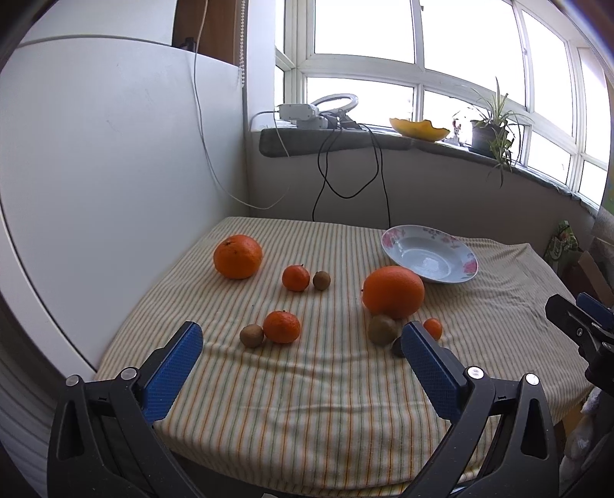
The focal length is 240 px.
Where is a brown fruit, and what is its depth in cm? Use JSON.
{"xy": [252, 334], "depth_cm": 23.2}
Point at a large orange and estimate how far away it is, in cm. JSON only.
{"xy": [393, 291], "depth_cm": 24.8}
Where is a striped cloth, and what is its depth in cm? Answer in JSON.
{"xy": [325, 414], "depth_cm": 17.3}
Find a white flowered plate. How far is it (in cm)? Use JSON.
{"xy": [431, 253], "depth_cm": 39.1}
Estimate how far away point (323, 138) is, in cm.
57.3
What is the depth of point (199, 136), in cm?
40.2
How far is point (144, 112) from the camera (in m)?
0.24
